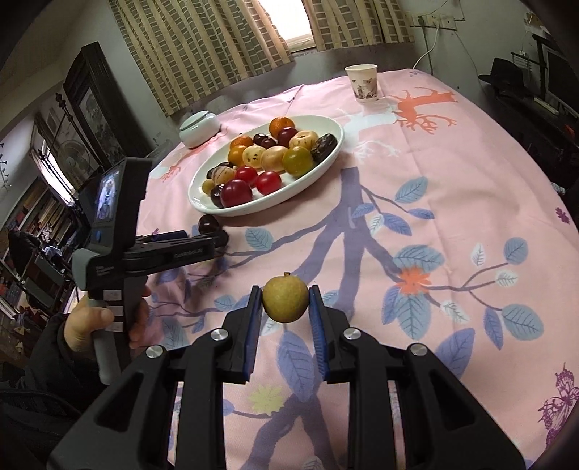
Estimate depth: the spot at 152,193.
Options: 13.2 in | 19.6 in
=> 19.6 in
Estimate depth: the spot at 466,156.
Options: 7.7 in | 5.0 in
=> 7.7 in
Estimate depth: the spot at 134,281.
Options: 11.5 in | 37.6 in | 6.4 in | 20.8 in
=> 6.4 in
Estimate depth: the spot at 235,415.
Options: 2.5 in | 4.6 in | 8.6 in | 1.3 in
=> 4.6 in
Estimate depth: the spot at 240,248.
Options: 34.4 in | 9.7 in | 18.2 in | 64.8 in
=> 9.7 in
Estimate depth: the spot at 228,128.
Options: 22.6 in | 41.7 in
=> 22.6 in
